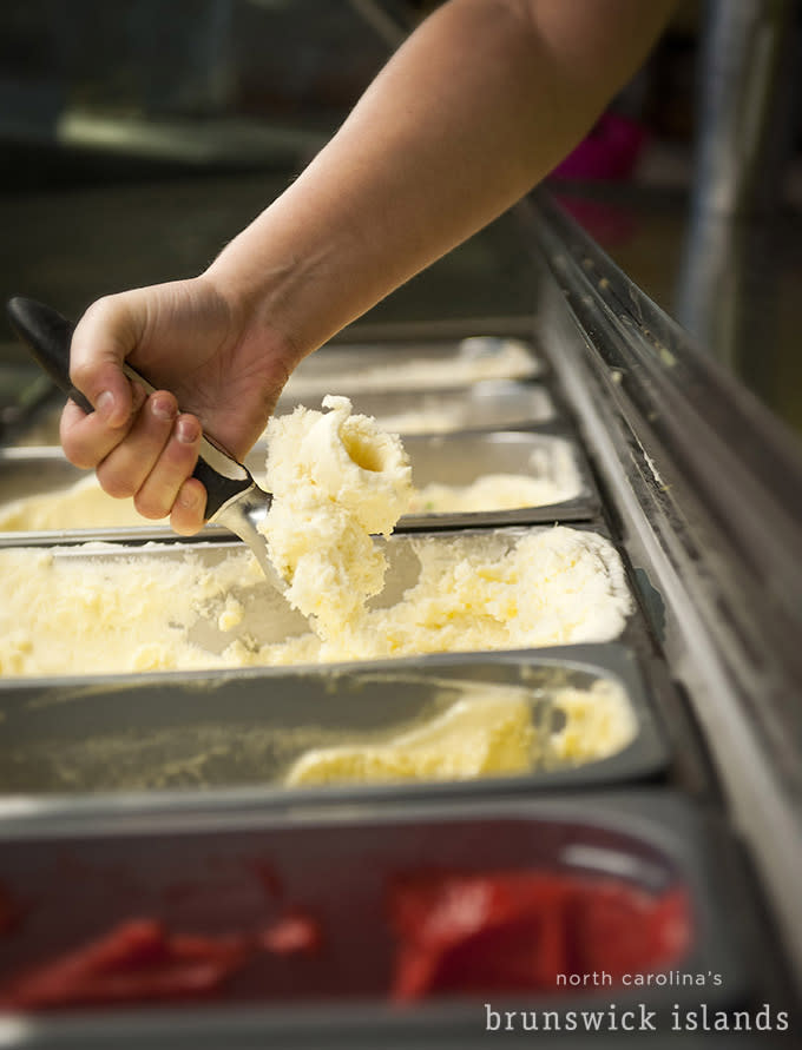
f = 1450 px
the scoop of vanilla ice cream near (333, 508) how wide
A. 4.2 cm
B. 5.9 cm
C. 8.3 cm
B.
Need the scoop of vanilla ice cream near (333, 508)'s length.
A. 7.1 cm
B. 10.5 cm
B.
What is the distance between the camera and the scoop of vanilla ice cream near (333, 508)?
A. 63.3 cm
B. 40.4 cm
A.
